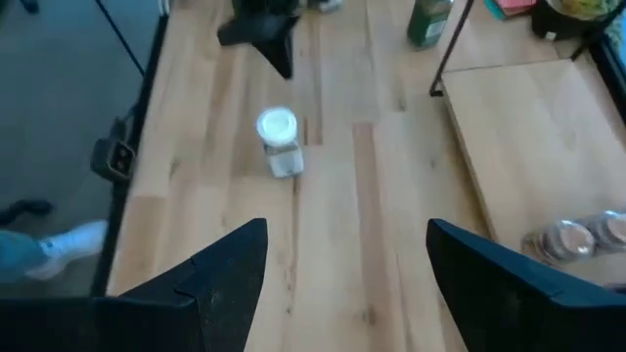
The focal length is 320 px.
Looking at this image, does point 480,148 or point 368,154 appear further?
point 368,154

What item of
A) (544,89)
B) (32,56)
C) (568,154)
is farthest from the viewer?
(32,56)

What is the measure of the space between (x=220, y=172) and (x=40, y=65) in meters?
1.670

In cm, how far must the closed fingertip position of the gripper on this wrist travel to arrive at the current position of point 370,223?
31.4

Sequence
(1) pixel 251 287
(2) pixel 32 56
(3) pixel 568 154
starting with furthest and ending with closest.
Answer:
(2) pixel 32 56 > (3) pixel 568 154 > (1) pixel 251 287

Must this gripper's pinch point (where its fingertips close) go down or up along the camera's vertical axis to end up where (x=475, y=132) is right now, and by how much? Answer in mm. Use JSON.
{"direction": "up", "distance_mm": 78}

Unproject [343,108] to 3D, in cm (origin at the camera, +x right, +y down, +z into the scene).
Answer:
(3.8, -10.7, 48.6)

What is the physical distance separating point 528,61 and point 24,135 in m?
1.801

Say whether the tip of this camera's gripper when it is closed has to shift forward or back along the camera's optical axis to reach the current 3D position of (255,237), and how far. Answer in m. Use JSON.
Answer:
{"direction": "back", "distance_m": 0.018}

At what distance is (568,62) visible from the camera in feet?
1.492

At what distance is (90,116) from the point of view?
1366mm

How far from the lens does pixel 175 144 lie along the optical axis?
0.467 metres

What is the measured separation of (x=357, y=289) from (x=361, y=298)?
0.036 ft

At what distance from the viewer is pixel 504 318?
69 mm

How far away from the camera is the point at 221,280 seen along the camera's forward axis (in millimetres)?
68

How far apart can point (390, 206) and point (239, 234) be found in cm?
35.5

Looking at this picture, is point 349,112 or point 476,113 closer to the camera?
point 476,113

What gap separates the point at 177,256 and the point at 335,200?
0.216 metres

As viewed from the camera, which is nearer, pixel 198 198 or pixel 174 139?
pixel 198 198

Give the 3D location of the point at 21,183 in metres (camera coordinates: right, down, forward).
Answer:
(-1.187, 0.023, 1.244)

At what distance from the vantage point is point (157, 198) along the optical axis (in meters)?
0.434

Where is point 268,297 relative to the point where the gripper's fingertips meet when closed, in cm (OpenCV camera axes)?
(-7.2, 12.7, 27.2)

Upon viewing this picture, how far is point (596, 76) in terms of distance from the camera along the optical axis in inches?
19.79

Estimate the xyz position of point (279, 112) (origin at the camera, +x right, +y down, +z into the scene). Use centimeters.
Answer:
(-4.5, -7.3, 35.7)

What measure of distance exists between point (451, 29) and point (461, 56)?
0.061 meters

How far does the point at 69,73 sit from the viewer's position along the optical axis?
4.814 ft

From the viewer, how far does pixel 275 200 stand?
1.411 ft
